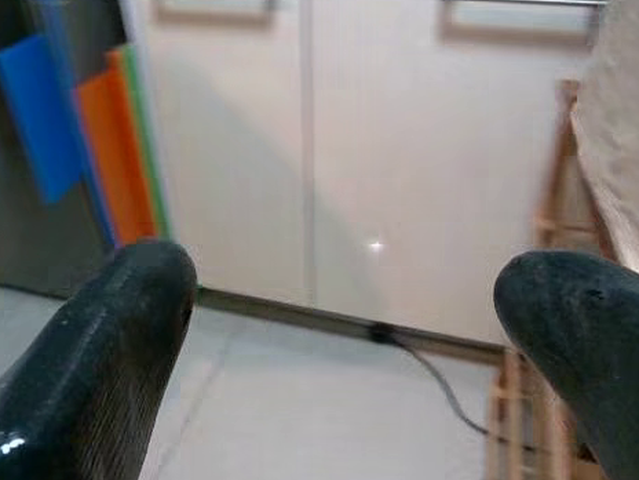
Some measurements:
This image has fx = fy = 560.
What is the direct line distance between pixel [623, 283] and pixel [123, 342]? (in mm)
69 millimeters.
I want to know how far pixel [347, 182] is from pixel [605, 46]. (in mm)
455 millimeters.
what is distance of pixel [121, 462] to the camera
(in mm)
72 millimeters.
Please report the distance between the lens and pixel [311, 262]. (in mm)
1015 millimeters.
